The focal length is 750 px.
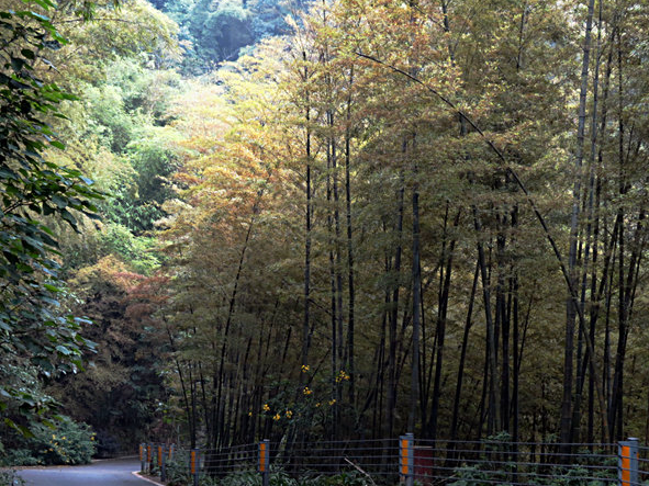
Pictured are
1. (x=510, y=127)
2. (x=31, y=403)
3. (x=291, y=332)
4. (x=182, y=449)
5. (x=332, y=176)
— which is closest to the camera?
(x=31, y=403)

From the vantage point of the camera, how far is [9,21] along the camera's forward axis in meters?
6.73

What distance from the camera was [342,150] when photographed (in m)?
13.1

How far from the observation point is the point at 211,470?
50.2 feet

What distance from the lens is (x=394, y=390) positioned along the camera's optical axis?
11.3m

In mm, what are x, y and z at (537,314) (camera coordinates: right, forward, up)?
(3514, 12495, -1183)

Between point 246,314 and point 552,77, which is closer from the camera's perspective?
point 552,77

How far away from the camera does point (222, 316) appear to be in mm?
14255

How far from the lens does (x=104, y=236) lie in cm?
2521

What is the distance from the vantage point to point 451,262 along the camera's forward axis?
1167cm

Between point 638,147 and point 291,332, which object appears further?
point 291,332

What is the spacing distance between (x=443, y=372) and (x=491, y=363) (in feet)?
15.1

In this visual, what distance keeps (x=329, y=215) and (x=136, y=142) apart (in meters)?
20.0

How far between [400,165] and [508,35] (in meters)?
2.16

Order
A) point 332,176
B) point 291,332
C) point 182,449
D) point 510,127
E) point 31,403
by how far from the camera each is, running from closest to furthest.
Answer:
point 31,403 → point 510,127 → point 332,176 → point 291,332 → point 182,449

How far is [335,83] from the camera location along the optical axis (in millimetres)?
10828

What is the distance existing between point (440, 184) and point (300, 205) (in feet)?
13.6

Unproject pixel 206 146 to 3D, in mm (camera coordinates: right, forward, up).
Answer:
(-2454, 15619, 2012)

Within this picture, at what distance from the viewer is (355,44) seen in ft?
30.5

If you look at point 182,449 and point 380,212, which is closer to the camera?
point 380,212

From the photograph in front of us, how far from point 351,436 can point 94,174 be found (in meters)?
5.94

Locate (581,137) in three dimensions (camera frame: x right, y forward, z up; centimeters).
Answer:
(295, 876, 121)

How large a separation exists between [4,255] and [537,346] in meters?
10.1
